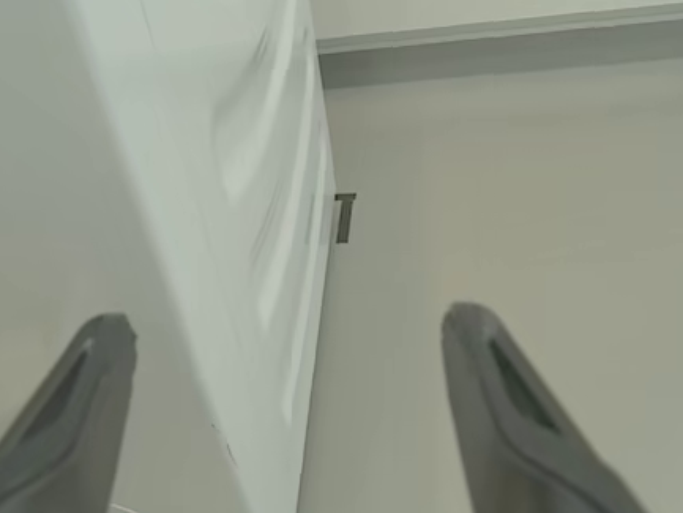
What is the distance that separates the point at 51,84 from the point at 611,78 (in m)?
0.804

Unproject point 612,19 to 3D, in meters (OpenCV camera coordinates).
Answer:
(0.305, -0.268, 0.897)

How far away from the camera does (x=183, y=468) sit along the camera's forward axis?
39.3cm

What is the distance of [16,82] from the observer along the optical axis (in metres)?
0.243

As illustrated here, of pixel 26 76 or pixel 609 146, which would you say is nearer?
pixel 26 76

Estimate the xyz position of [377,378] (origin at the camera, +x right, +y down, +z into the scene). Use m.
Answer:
(0.027, 0.096, 0.630)

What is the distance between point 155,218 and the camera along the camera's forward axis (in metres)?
0.286

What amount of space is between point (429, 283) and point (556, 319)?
4.37 inches

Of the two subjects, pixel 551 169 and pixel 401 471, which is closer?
pixel 401 471

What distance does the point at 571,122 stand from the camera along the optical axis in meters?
0.868

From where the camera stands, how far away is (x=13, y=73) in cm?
24.2

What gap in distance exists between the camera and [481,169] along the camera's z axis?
2.705 ft

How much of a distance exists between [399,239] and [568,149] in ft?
0.717

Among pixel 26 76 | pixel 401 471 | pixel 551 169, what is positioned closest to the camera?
pixel 26 76

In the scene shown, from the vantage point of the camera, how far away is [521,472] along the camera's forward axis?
0.083 meters

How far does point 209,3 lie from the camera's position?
355mm

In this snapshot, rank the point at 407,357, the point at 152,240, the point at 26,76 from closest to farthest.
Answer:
the point at 26,76 → the point at 152,240 → the point at 407,357

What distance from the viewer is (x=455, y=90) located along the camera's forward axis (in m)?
0.943

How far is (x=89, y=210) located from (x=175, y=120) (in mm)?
53

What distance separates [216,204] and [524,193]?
1.591ft

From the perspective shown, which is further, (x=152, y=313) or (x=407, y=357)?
(x=407, y=357)

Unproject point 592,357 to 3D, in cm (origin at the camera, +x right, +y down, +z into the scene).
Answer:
(19.3, 7.8, 62.5)

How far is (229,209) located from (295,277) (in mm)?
172
